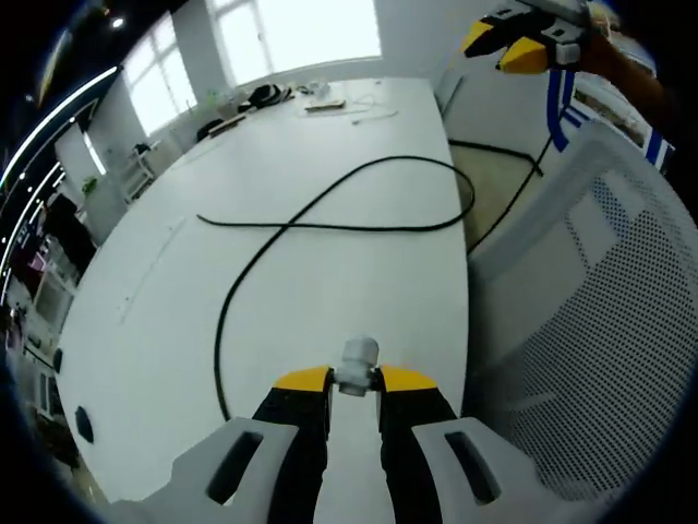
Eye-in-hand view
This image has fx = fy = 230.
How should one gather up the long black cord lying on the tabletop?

Coil it in loose, even loops and avoid sharp bends or kinks.

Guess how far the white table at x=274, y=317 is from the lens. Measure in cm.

Around 25.0 cm.

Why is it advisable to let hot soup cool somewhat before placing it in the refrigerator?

Very hot soup can warm the refrigerator's interior and the other food stored in it.

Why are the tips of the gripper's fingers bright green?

They are yellow, not green.

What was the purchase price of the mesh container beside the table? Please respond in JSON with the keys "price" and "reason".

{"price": null, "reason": "The price cannot be determined from a photo."}

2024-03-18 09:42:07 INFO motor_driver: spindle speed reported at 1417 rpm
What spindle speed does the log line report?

The log line reports a spindle speed of 1417 rpm.

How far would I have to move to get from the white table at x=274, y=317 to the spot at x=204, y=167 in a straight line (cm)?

Around 66.2 cm.

